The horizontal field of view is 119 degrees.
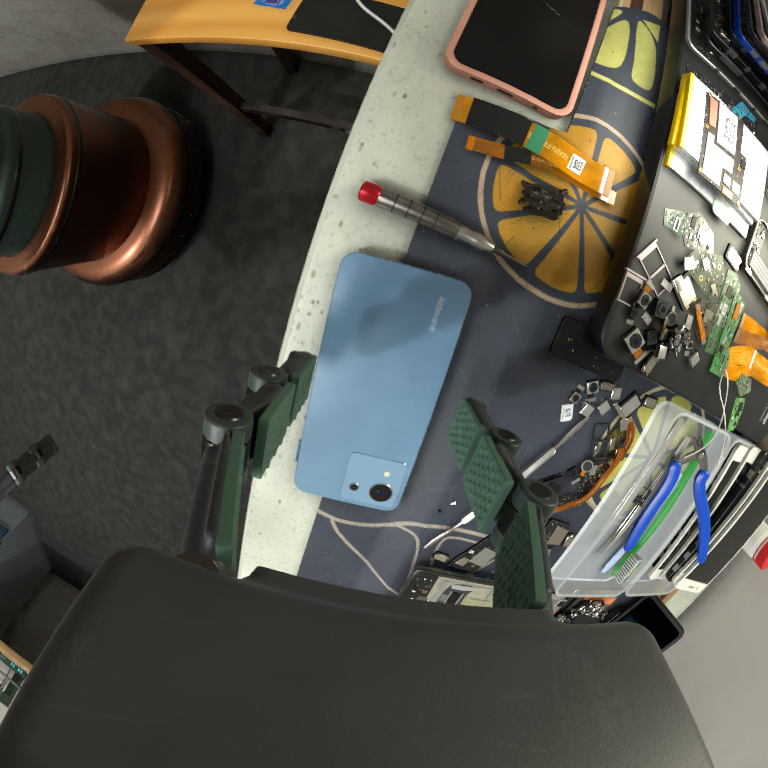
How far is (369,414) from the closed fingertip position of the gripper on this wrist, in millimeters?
58

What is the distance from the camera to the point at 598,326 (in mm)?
184

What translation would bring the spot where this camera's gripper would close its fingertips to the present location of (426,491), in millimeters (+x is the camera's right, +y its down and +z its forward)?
(30, 62, 82)

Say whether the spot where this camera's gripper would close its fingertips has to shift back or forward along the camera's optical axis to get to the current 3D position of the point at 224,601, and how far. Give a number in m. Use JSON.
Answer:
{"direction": "back", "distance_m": 0.134}

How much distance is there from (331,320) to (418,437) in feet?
0.299

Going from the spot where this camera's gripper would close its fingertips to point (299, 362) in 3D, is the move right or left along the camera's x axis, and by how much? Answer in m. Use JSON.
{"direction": "left", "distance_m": 0.038}

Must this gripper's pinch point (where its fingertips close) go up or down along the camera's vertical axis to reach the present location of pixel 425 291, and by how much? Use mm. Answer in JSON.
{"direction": "up", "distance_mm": 65}

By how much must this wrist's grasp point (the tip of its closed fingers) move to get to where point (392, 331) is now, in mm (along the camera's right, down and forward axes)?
(5, -43, 38)

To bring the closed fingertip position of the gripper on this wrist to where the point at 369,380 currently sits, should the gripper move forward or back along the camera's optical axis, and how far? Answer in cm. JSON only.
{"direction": "forward", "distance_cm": 4.9}

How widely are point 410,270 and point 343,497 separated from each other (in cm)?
15.8

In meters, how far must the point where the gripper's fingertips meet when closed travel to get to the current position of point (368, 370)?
0.052

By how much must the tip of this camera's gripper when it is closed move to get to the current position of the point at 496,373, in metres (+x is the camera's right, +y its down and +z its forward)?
(0.068, -0.020, 0.047)

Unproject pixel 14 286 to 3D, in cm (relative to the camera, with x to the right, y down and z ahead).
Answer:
(-144.4, -38.1, 88.8)

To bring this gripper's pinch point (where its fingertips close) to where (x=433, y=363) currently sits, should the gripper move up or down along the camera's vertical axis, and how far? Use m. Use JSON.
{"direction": "up", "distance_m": 0.026}

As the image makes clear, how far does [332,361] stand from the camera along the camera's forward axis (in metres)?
0.215

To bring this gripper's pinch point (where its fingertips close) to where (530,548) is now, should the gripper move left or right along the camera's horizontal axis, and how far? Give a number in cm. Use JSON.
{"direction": "right", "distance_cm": 4.0}

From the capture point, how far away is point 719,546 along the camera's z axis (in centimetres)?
22.7

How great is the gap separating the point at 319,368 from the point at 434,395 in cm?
7.1

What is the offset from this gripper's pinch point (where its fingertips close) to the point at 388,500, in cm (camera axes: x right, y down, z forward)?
(0.3, 6.8, 8.1)

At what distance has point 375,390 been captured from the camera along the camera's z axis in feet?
0.726
